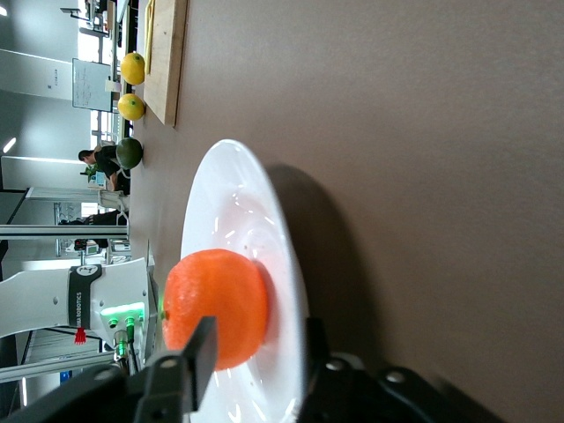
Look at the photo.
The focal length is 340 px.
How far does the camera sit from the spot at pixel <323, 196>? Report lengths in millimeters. 177 millimeters
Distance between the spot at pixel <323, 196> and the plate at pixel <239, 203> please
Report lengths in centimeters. 8.1 centimeters
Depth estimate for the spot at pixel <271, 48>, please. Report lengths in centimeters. 23.4 centimeters
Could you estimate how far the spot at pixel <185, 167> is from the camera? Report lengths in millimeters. 460 millimeters
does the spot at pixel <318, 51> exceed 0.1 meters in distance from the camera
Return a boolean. True
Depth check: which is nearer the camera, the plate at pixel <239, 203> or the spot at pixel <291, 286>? The spot at pixel <291, 286>
